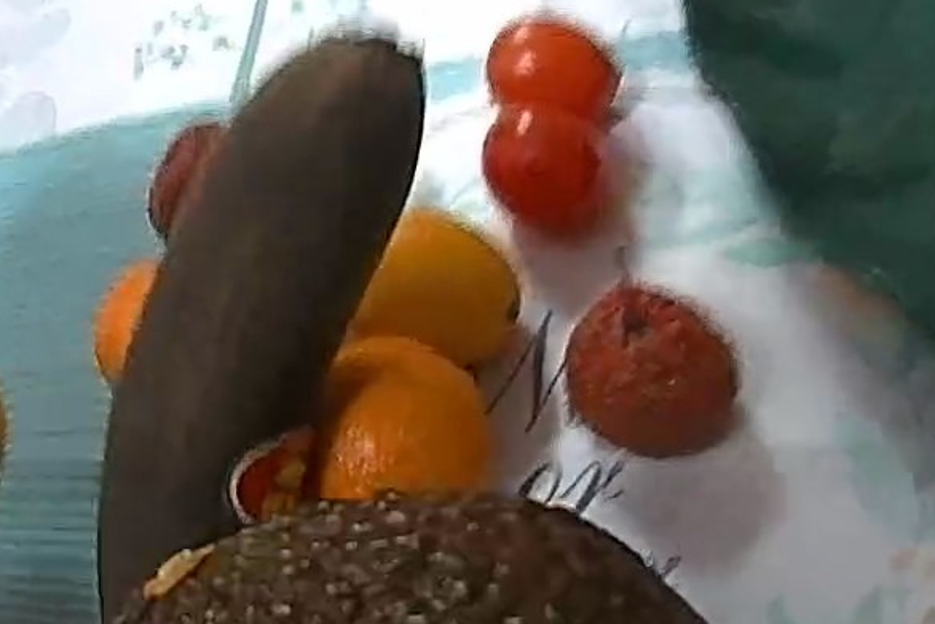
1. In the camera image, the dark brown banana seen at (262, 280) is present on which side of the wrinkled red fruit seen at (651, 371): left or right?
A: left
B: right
A
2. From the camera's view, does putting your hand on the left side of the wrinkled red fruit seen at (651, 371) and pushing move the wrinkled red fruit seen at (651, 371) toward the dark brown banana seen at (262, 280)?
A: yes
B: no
B
